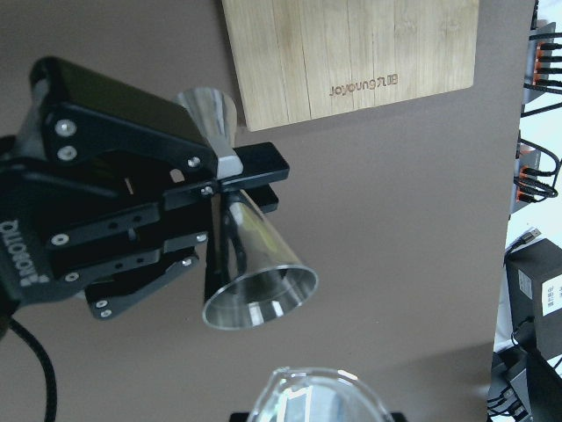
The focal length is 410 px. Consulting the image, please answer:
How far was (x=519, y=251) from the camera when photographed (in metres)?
0.70

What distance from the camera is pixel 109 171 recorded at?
15.5 centimetres

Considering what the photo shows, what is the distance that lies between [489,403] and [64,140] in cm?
93.8

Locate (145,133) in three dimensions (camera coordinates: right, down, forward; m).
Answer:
(-0.045, -0.025, 0.133)

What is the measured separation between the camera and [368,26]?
37.4cm

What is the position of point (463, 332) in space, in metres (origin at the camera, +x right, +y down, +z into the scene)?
(0.278, 0.189, 0.623)

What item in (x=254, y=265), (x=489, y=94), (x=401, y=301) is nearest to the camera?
(x=254, y=265)

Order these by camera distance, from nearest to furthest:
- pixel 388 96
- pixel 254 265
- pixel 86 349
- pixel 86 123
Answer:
pixel 86 123, pixel 254 265, pixel 388 96, pixel 86 349

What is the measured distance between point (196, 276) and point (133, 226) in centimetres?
34.2

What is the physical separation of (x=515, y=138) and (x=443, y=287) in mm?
221

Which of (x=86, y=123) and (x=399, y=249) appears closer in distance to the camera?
(x=86, y=123)

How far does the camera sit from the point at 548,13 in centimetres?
51.9

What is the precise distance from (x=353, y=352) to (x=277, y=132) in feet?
1.18

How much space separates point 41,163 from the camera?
0.13 meters

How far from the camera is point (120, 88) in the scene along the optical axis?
13.9 cm

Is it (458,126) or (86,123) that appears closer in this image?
(86,123)

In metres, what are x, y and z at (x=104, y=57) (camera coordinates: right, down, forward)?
(-0.159, -0.136, 0.362)

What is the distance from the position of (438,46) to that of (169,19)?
0.835ft

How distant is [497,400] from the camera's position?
81.3 cm

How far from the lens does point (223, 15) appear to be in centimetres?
36.4

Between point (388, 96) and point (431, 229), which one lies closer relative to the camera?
point (388, 96)

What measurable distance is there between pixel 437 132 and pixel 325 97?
0.15 metres

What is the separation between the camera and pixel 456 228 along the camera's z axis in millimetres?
525
